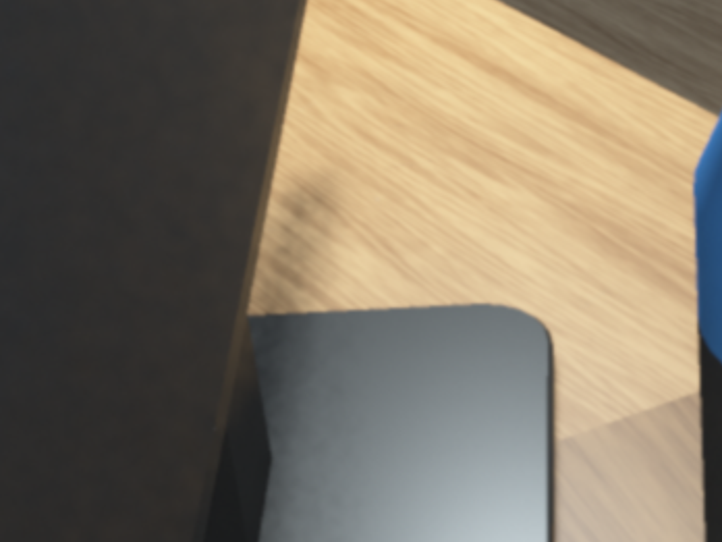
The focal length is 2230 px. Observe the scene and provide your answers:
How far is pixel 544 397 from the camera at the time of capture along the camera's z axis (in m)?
0.73

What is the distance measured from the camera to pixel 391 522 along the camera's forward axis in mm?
687

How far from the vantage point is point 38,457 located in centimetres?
40.5

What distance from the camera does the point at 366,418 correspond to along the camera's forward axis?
0.73 m

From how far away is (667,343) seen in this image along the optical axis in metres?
0.76

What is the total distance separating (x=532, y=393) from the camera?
0.73 meters

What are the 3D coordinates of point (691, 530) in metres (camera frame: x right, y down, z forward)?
(0.102, 0.080, 0.683)

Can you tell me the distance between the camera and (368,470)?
2.326ft

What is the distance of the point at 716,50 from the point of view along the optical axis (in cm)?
238.6

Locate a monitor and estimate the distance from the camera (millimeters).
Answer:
(94, 295), 454 millimeters
